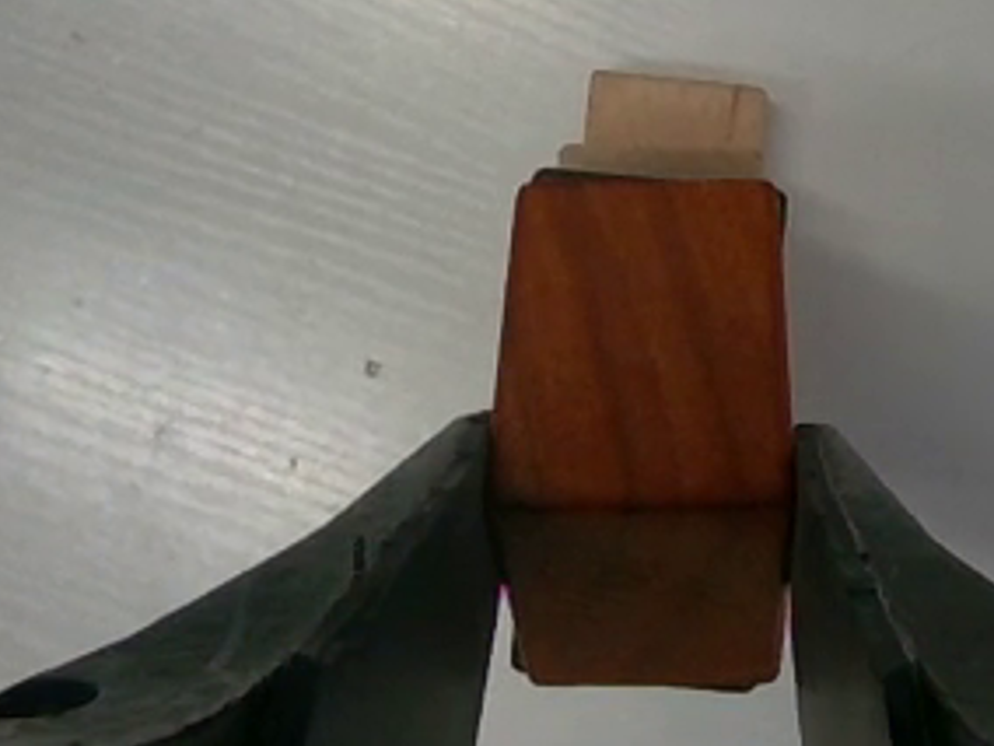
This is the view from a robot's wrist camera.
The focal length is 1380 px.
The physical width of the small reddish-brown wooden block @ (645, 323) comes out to 2.9cm.
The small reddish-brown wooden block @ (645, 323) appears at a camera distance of 14.2cm.
